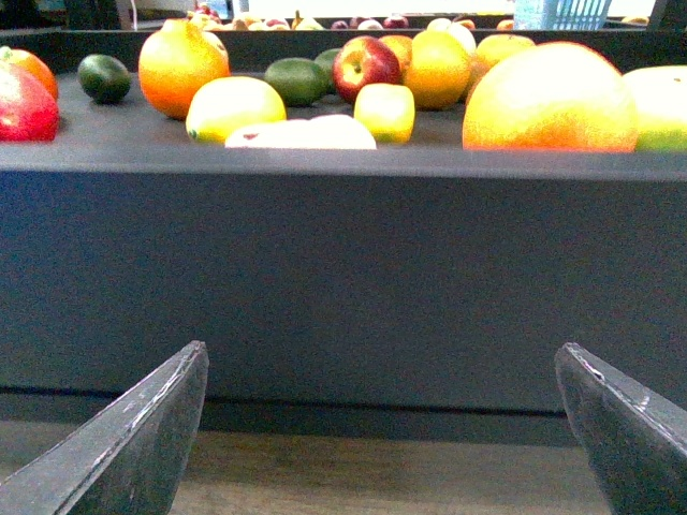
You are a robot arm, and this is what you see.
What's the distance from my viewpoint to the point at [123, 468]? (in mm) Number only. 67
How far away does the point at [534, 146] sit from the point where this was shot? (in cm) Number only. 21.6
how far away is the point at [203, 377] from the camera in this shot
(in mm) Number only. 98
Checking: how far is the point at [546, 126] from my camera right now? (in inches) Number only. 8.3
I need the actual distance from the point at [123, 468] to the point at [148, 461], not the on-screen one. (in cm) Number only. 0.8
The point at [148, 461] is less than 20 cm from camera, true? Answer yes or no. Yes.
